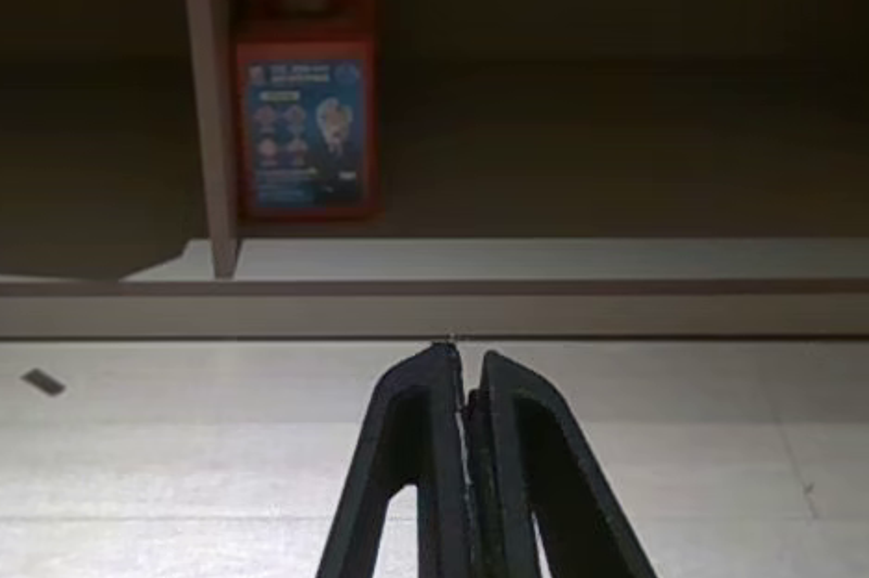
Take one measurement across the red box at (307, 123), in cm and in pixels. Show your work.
Actual span ≈ 19.8 cm
Edges: (305, 18), (309, 220)
Span in the image = √((309 − 305)² + (220 − 18)²) = 202 px
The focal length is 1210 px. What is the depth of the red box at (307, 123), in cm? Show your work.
Distance from the camera = focal length × actual span / span in the image = 1210 × 19.8 / 202 = 118.6 cm
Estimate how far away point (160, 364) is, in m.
1.198
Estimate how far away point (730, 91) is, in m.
1.458
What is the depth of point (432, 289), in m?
1.181
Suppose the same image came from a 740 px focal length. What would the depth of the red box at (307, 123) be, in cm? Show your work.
Distance from the camera = focal length × actual span / span in the image = 740 × 19.8 / 202 = 72.5 cm
